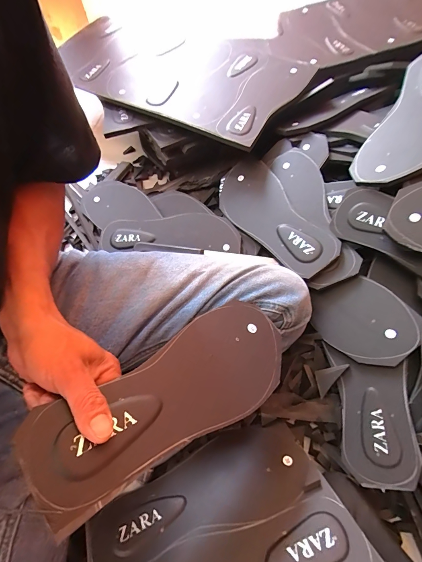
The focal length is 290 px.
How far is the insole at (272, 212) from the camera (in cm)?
47.2
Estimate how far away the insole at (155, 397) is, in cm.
25.9
